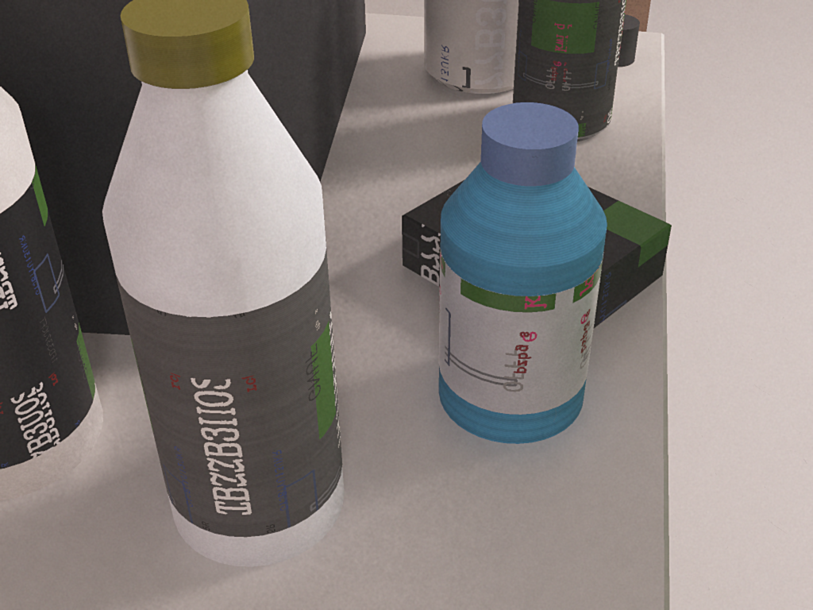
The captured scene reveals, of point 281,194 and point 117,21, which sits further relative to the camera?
point 117,21

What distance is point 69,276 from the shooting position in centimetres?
40.4

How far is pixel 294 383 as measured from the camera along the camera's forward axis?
11.41 inches

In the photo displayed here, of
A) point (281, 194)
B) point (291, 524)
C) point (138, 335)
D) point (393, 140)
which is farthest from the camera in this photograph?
point (393, 140)

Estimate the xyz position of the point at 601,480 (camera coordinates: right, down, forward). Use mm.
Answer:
(68, 61, 356)

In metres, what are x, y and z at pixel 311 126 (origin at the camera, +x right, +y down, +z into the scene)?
(-0.044, -0.083, 0.479)

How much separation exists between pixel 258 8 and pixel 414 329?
0.459 feet

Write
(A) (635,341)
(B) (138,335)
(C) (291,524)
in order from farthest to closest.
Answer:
1. (A) (635,341)
2. (C) (291,524)
3. (B) (138,335)

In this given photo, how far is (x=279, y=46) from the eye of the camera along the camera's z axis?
402 mm

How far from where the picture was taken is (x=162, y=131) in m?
0.25

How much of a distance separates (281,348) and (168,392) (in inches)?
1.41

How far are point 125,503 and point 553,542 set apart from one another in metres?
0.14

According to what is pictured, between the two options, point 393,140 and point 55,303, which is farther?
point 393,140

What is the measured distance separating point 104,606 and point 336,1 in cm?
33.2

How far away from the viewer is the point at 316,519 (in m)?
0.33

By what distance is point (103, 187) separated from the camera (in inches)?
14.77

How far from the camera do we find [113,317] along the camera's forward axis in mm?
415

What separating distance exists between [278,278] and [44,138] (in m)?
0.15

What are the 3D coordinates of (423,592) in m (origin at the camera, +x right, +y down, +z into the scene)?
(0.005, 0.090, 0.322)

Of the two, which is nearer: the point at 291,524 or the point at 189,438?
the point at 189,438

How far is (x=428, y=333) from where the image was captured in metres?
0.42

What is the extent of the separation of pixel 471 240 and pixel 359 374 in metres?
0.10

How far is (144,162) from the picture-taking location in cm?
25.2
